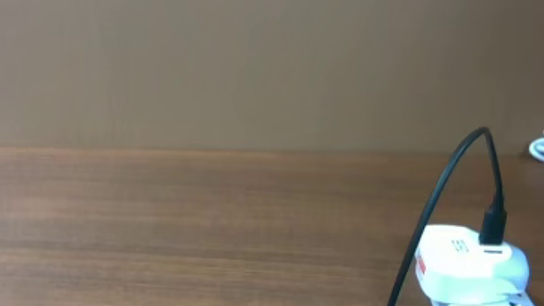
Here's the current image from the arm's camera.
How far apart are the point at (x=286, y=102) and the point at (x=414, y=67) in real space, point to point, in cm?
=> about 16 cm
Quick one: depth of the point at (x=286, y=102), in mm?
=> about 619 mm
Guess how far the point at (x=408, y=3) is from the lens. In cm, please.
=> about 57 cm
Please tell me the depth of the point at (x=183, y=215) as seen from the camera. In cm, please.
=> about 49 cm
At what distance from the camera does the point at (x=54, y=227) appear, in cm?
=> about 46 cm
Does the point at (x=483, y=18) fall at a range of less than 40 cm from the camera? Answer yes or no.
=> no
